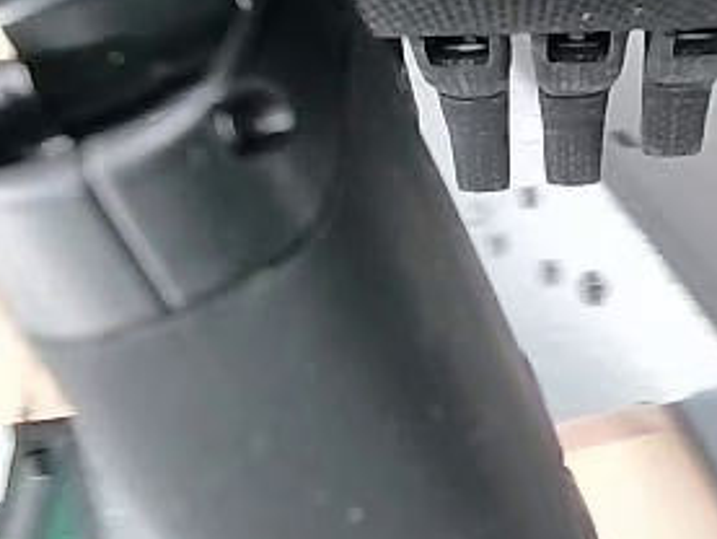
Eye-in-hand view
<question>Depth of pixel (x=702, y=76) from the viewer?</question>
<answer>0.115 metres</answer>
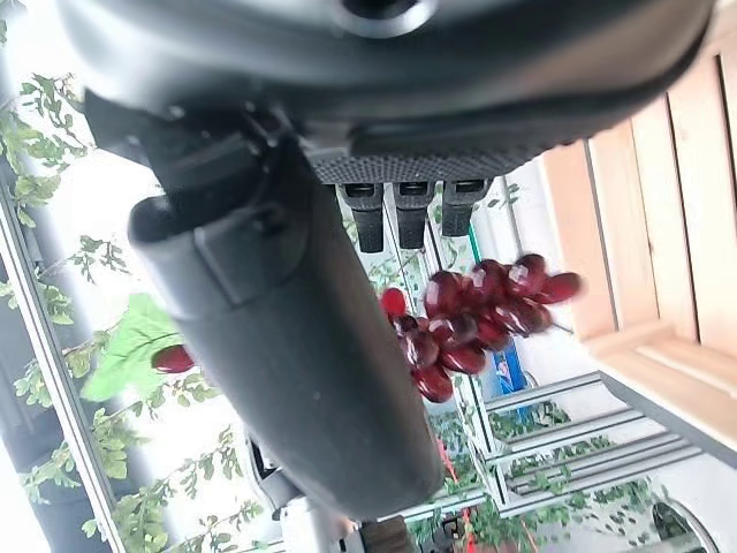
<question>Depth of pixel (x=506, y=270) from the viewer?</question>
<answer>0.191 metres</answer>
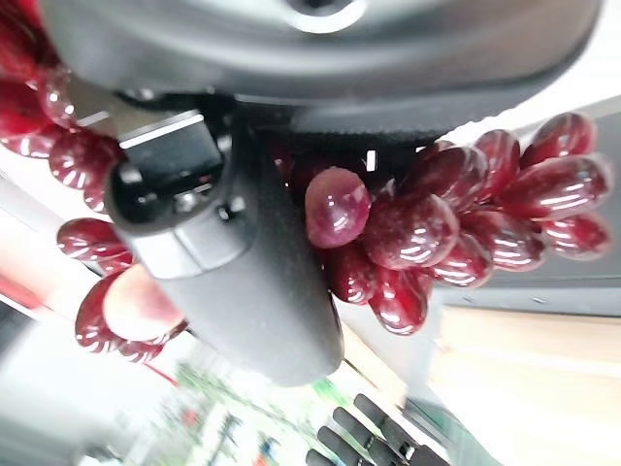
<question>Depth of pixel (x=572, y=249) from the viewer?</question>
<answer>0.103 metres</answer>
